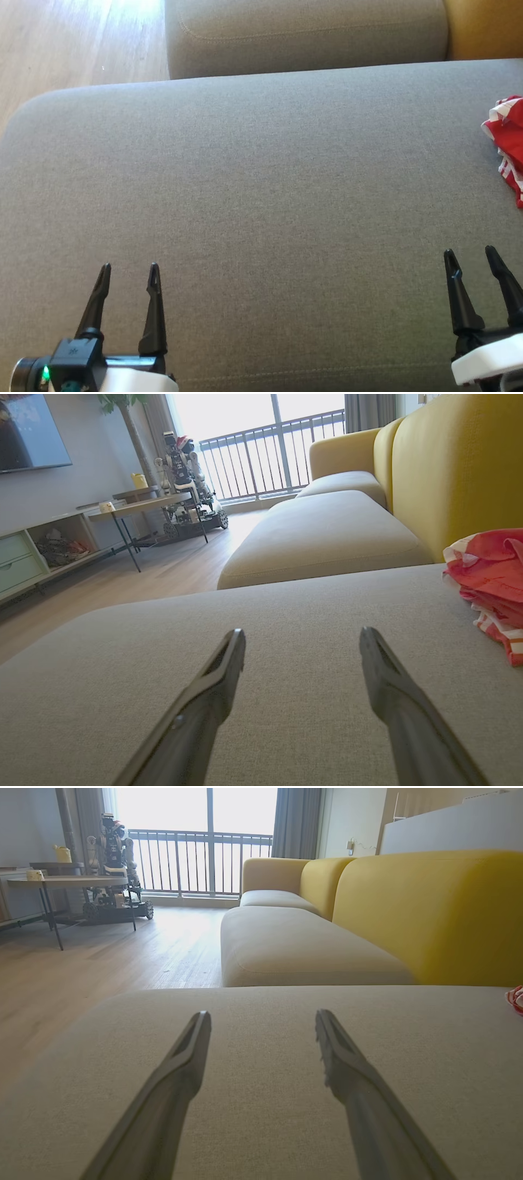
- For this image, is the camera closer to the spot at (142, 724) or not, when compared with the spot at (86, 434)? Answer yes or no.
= yes
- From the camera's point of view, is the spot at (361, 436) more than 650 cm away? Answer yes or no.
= no
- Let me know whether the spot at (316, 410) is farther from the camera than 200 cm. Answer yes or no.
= yes
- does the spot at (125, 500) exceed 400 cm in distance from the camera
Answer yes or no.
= no
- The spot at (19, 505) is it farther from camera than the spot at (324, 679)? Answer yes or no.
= yes
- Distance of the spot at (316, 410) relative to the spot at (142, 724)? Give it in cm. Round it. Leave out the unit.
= 426
